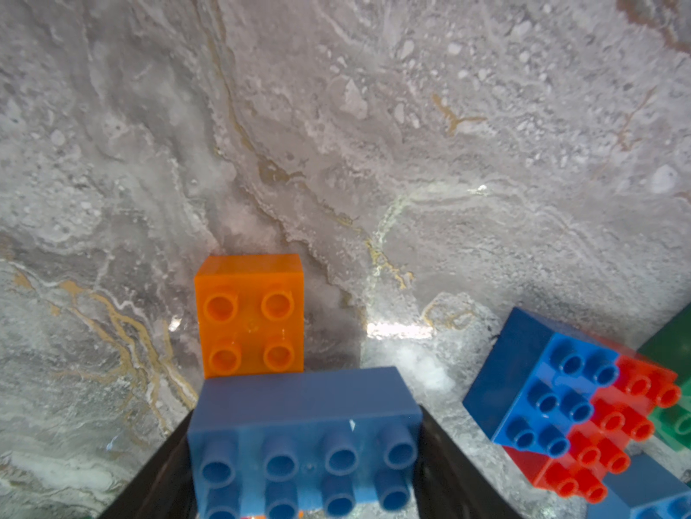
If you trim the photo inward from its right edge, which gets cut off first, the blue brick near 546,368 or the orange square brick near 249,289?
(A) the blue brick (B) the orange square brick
A
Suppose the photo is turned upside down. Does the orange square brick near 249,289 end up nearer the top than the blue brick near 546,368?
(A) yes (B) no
B
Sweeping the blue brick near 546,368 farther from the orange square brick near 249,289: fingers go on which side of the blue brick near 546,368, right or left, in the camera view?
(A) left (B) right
A
